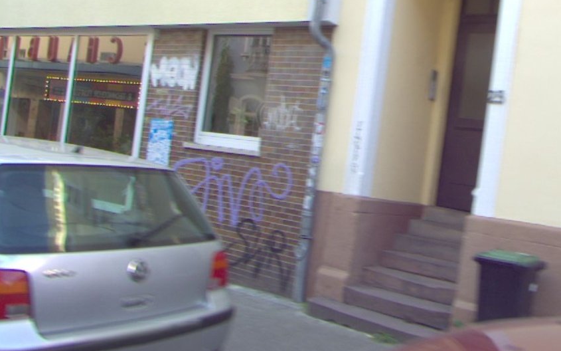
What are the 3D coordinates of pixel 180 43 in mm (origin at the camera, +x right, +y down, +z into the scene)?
(-1168, -1543, 8436)

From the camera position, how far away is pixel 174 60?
8556 mm

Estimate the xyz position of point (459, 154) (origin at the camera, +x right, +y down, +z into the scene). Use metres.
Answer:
(2.05, -0.24, 7.33)

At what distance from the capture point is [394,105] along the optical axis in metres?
6.78

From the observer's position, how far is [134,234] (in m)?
3.61

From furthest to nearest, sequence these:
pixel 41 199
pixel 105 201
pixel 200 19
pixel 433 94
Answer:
pixel 200 19 → pixel 433 94 → pixel 41 199 → pixel 105 201

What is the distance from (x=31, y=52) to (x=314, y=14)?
318 inches

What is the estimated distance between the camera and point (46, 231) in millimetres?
3572

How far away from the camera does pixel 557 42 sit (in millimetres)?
5237

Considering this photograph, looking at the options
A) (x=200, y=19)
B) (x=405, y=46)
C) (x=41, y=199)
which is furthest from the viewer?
(x=200, y=19)

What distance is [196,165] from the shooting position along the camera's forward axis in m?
8.13

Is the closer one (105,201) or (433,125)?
(105,201)

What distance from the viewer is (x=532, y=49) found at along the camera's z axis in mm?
5398

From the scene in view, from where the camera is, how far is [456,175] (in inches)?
289

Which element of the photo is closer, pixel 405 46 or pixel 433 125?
pixel 405 46

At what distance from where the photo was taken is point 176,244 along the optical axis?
147 inches

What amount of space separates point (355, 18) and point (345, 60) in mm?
413

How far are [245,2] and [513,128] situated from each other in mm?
3520

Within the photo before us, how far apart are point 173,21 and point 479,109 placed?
155 inches

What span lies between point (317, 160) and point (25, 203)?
3.23m

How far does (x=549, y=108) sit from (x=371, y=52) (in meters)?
1.99

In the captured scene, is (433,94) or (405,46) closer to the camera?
(405,46)

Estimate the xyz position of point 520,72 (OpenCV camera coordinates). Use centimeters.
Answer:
(208, -88, 546)
